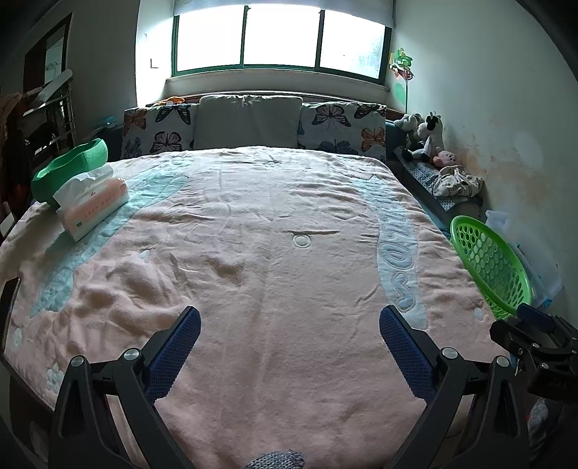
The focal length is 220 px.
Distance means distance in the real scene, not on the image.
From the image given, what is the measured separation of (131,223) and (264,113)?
1.00 m

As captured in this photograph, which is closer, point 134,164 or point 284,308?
point 284,308

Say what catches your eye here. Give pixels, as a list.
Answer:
- pink soft tissue pack [93,206]

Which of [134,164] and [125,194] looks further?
[134,164]

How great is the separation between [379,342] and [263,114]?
1.19m

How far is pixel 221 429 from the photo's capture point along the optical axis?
0.424 ft

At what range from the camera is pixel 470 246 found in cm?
43.2

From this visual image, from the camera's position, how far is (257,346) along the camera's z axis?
0.19 meters

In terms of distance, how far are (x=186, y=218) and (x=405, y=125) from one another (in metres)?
1.49

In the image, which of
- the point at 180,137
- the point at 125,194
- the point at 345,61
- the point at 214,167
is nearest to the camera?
the point at 125,194

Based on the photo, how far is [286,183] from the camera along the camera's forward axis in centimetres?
44.1

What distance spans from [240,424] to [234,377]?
1.75 inches

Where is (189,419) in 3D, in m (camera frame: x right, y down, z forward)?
(-0.083, 0.146, 0.131)

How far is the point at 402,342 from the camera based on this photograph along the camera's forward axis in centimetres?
8.3

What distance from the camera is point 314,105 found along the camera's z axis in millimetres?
1065

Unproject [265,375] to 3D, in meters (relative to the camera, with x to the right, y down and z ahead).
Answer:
(-0.020, 0.115, 0.173)

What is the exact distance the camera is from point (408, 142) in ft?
4.11

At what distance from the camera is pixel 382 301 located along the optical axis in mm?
243
